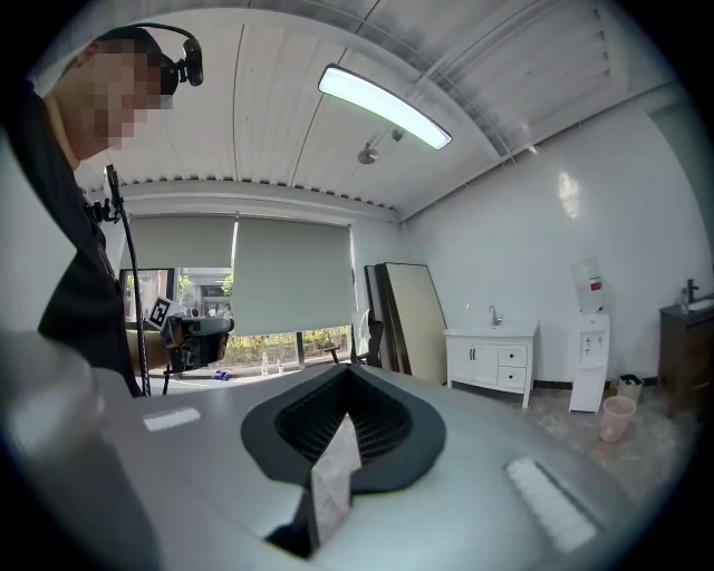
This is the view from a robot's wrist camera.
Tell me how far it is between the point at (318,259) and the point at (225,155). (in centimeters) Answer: Looks like 184 centimetres.
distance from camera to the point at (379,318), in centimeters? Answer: About 242 centimetres from the camera.
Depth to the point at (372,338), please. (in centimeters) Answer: It's 199 centimetres away.
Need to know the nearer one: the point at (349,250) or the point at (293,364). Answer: The nearer one is the point at (293,364).
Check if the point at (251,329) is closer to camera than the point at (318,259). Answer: Yes.
